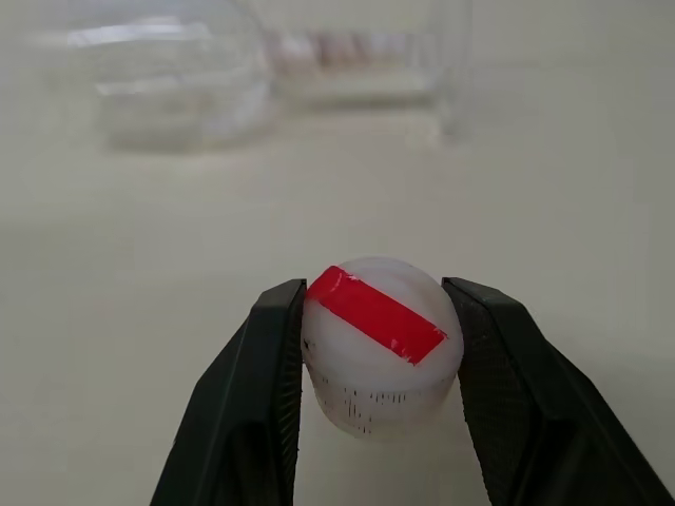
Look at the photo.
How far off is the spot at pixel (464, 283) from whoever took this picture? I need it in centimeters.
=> approx. 9.2 centimeters
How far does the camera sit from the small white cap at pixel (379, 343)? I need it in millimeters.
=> approx. 76 millimeters
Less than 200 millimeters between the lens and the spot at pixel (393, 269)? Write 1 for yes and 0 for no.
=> 1
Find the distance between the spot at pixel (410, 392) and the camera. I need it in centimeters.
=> approx. 7.6 centimeters
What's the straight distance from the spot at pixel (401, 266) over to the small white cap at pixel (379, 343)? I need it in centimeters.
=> approx. 2.1 centimeters
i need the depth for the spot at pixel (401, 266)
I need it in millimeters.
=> approx. 90 millimeters
